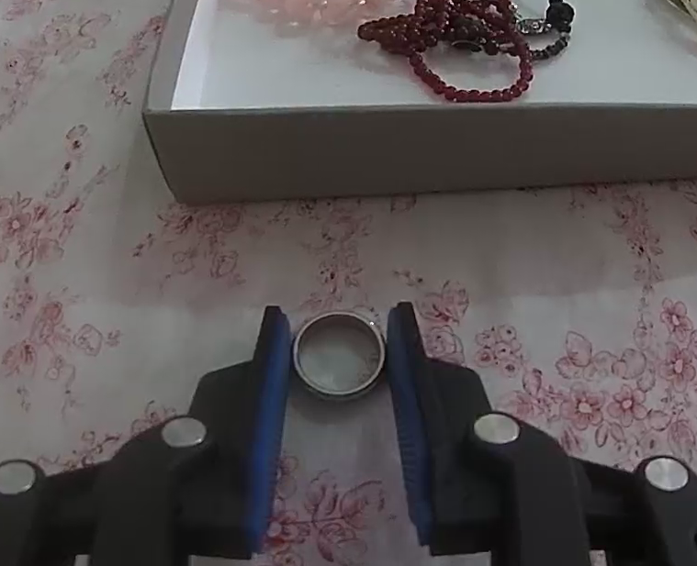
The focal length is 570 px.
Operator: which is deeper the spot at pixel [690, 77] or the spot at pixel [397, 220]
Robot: The spot at pixel [690, 77]
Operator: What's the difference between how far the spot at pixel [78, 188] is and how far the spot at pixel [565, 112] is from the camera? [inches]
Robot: 1.3 inches
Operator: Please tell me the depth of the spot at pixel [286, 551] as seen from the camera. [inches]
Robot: 4.3 inches
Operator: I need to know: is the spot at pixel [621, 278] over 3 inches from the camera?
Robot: Yes
